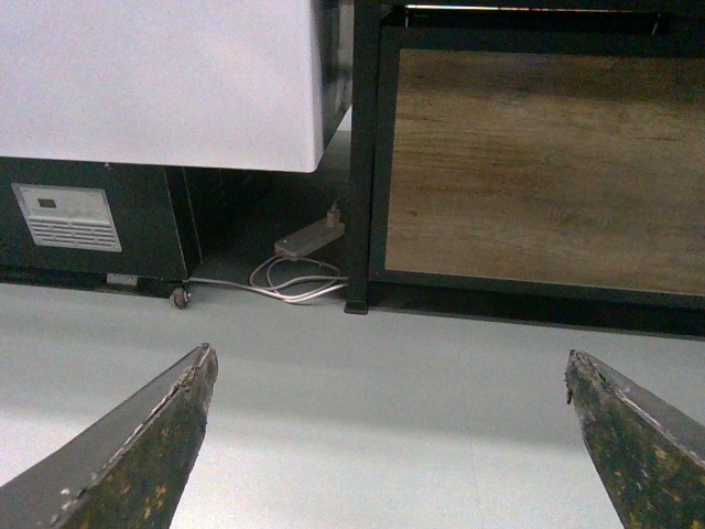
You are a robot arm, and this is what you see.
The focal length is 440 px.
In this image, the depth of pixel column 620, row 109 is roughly 0.708 m.
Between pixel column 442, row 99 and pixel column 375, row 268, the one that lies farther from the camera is pixel column 375, row 268.
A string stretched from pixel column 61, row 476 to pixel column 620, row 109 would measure 0.855 m.
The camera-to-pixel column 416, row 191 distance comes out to 0.838 m.
